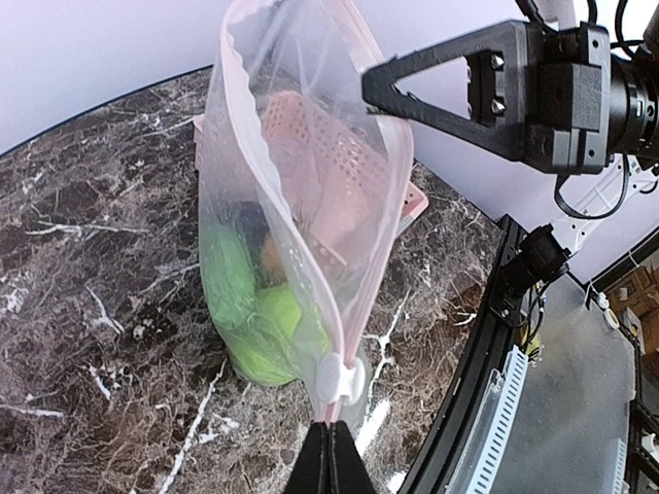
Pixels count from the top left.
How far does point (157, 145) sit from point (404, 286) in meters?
0.430 m

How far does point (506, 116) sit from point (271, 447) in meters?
0.340 m

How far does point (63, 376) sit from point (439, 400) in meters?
0.436 m

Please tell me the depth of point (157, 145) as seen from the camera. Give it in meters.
0.490 m

